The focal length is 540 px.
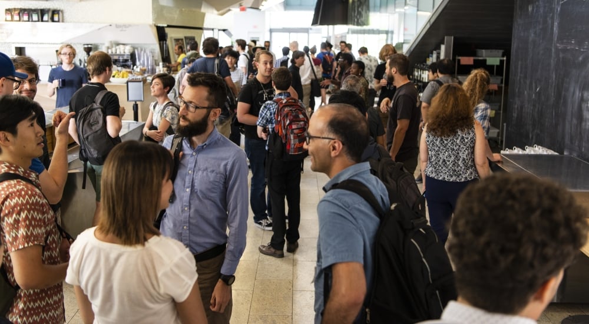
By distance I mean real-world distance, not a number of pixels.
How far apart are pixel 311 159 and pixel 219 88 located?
733 mm

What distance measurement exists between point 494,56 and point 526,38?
3.72 meters

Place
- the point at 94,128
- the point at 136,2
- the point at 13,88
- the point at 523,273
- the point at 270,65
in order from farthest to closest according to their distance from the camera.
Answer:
the point at 136,2 > the point at 270,65 > the point at 94,128 > the point at 13,88 > the point at 523,273

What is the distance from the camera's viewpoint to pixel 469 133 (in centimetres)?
389

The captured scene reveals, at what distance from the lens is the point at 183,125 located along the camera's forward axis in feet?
8.42

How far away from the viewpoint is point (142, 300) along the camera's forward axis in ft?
5.58

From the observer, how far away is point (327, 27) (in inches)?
1169

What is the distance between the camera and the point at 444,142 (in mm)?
3955

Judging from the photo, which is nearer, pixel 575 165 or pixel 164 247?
pixel 164 247

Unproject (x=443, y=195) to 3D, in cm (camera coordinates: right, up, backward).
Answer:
(113, -25, -407)

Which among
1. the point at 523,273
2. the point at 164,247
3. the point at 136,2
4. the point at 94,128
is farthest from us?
the point at 136,2

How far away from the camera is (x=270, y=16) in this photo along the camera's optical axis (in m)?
40.8

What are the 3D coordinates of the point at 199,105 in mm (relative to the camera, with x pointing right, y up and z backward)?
(-456, 272, -2590)

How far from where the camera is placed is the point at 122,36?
1352 centimetres

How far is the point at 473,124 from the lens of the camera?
3906mm

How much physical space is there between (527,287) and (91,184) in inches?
169

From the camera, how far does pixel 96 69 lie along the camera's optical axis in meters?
4.53

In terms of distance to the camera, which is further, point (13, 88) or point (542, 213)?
point (13, 88)

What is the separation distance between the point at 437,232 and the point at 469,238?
3.13m

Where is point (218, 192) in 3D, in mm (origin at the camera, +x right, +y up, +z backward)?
(-357, -142, -2510)

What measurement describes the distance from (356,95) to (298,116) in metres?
0.51

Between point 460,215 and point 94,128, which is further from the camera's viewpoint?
point 94,128

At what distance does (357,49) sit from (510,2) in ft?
47.2
